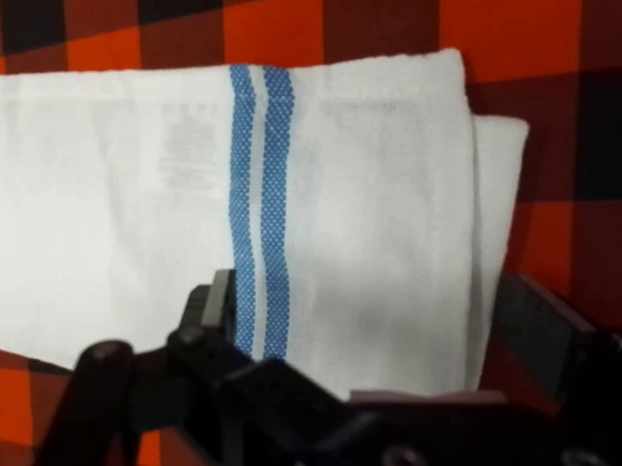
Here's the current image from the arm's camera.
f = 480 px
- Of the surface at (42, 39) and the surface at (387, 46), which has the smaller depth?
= surface at (387, 46)
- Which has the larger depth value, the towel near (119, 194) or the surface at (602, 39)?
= towel near (119, 194)
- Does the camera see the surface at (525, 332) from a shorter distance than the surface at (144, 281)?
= yes
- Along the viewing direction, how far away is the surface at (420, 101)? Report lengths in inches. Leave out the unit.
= 6.4
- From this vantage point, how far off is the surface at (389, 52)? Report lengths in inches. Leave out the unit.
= 6.6
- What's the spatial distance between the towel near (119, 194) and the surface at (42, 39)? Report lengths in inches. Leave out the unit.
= 3.3
